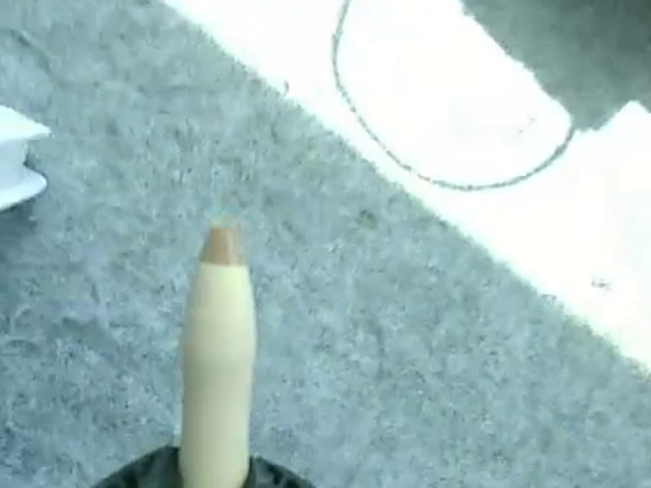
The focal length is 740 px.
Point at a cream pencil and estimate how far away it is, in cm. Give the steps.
Position in the image: (216, 336)
Edge pixels: (182, 474), (246, 476)
Span in pixels = sqrt((246 - 182)**2 + (476 - 474)**2) = 64 px
True span ~ 1.0 cm
Distance from the camera = focal length * true span / span in pixels = 740 * 1.0 / 64 = 11.6 cm
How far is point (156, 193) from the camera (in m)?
0.247
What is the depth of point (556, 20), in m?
0.280
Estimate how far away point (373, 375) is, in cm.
25.2
